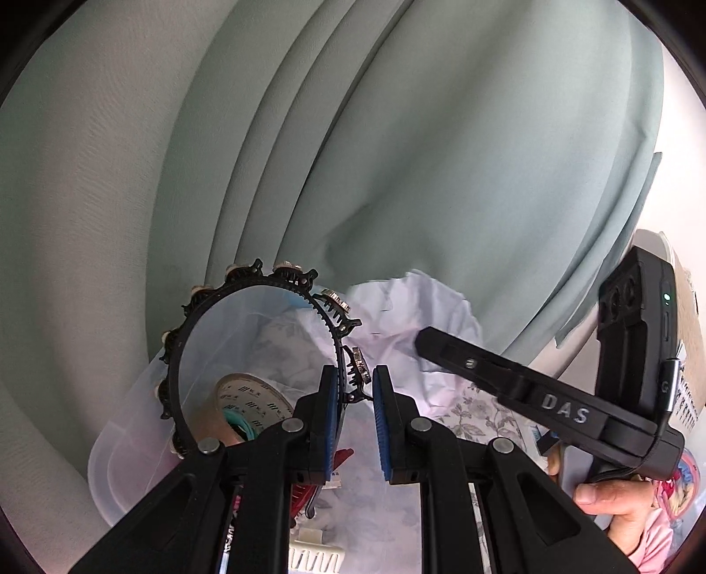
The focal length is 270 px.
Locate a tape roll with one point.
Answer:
(247, 406)

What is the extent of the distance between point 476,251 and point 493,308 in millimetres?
113

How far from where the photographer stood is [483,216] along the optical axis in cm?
37.1

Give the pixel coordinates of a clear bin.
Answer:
(133, 424)

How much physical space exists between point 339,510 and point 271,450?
257 millimetres

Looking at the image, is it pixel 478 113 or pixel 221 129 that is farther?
pixel 478 113

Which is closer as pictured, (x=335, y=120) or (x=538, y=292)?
(x=335, y=120)

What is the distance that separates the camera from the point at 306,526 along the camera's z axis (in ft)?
0.69

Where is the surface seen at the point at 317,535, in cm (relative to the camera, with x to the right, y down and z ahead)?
(-3.4, 24.1, 20.3)

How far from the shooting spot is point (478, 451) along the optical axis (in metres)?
0.07

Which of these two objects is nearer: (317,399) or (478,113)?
(317,399)

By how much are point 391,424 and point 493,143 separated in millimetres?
412

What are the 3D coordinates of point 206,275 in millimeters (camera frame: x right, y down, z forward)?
(-166, -31, 283)

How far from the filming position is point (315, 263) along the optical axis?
0.45m

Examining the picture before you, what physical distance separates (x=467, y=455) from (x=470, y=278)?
404 mm

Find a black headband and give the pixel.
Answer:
[260, 283]

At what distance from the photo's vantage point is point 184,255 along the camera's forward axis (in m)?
0.23

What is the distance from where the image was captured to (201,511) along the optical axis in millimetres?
41

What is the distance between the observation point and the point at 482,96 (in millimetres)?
280

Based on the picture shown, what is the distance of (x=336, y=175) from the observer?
1.193 ft
